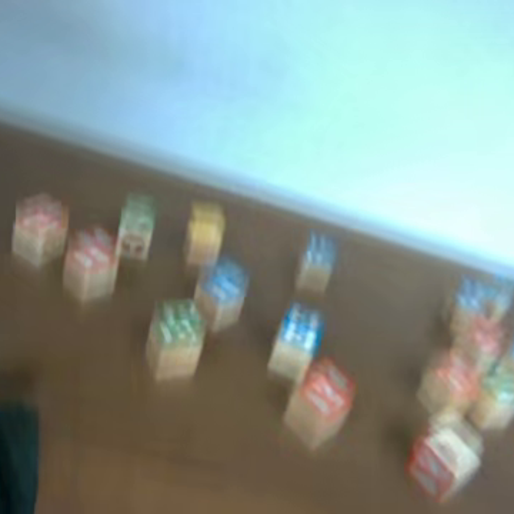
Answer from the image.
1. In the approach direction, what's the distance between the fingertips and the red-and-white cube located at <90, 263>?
24.9 centimetres in the pointing direction.
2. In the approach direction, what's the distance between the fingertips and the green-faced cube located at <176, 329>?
20.0 centimetres in the pointing direction.
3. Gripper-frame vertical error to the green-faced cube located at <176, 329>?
You'd move 11.7 centimetres down.
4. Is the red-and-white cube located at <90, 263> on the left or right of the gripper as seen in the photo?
The red-and-white cube located at <90, 263>? left.
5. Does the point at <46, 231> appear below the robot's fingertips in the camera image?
No.
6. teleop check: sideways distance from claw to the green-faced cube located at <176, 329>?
Best guess: 6.4 centimetres left.
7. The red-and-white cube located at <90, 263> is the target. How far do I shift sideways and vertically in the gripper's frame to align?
It's 13.7 centimetres left and 9.0 centimetres down.
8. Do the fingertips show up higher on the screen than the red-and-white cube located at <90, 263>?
No.
